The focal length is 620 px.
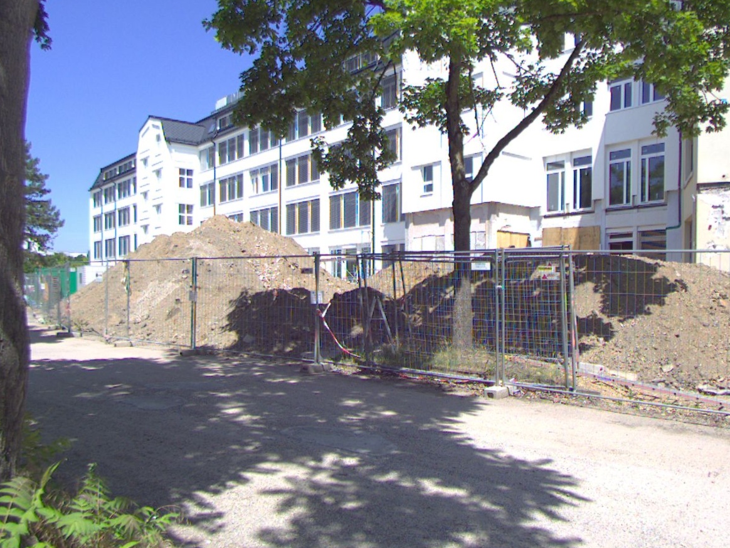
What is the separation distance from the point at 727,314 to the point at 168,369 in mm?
10598

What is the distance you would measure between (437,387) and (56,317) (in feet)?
50.5

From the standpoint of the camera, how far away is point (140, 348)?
44.0ft

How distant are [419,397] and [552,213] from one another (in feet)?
95.4

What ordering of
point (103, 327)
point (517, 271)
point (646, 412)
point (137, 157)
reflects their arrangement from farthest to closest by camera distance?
point (137, 157) > point (103, 327) > point (517, 271) > point (646, 412)

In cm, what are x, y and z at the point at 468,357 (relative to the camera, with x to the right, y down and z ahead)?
(170, 132, 1013)

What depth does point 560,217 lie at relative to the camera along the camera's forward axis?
113 feet

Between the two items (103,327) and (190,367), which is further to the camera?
(103,327)

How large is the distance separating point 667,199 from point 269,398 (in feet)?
91.1

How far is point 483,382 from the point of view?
30.5 ft

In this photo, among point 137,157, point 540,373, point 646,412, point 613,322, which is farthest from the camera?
point 137,157

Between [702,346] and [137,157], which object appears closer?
[702,346]

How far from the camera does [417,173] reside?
1504 inches

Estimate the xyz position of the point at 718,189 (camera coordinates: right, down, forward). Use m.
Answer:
(13.45, -3.06, 23.79)

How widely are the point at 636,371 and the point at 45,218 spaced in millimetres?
61211

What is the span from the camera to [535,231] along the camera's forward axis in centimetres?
3586

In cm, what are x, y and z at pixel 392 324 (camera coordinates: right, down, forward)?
(55, 97, 1215)

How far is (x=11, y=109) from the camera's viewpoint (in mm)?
2503

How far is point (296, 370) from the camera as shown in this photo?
10468 mm

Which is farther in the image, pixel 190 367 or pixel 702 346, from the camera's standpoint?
pixel 702 346

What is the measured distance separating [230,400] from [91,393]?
1955mm

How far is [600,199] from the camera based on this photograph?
3268cm

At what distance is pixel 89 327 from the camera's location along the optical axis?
1735 centimetres
